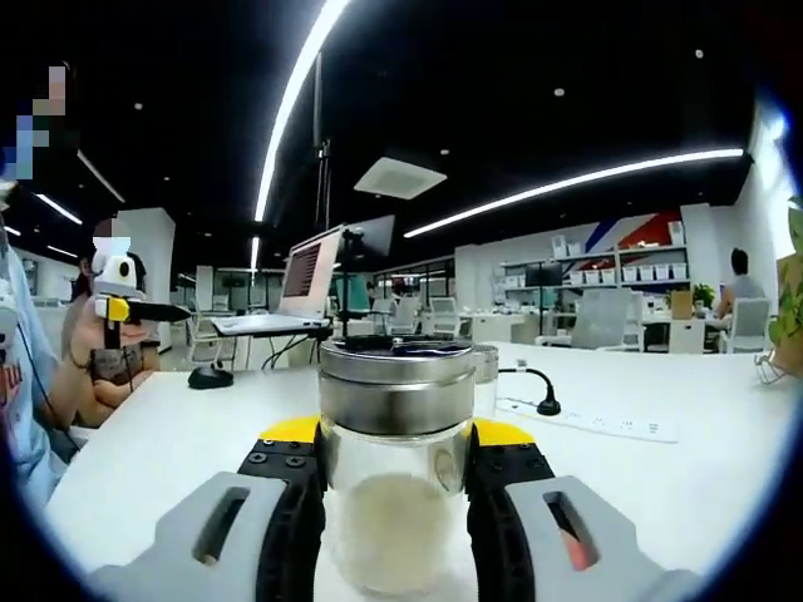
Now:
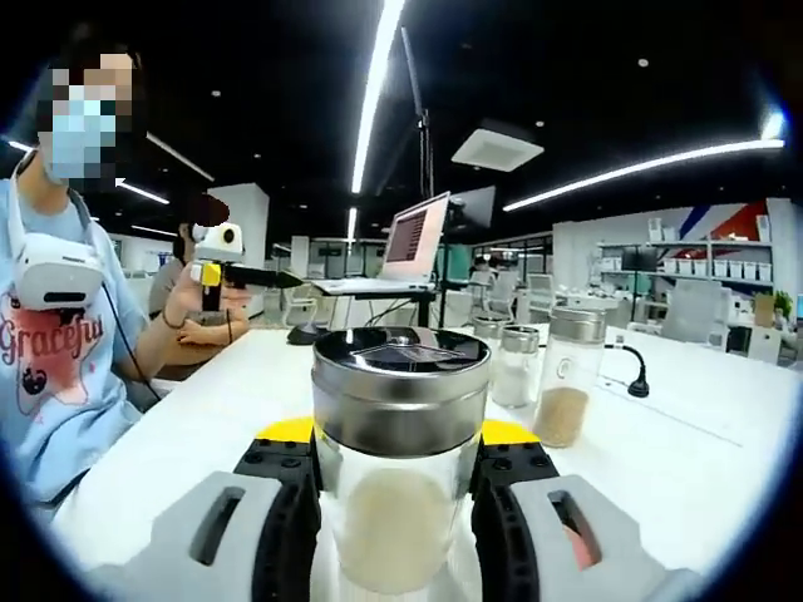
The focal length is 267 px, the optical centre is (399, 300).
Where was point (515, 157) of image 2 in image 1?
[417, 185]
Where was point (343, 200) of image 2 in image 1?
[246, 228]
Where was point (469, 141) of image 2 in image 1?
[373, 169]
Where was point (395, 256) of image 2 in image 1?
[291, 291]
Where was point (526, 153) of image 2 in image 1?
[428, 181]
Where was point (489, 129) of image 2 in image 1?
[393, 158]
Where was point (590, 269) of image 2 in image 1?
[493, 288]
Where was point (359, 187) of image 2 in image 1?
[262, 215]
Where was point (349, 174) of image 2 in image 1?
[253, 202]
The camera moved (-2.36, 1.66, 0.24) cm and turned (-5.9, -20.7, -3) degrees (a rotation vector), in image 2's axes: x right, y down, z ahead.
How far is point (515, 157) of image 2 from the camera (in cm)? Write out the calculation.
In image 1: (417, 185)
Lens distortion: too large to triangulate
Estimated depth ≈ 283.3 cm
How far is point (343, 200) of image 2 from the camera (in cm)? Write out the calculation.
In image 1: (246, 228)
Lens distortion: too large to triangulate
Estimated depth ≈ 510.9 cm
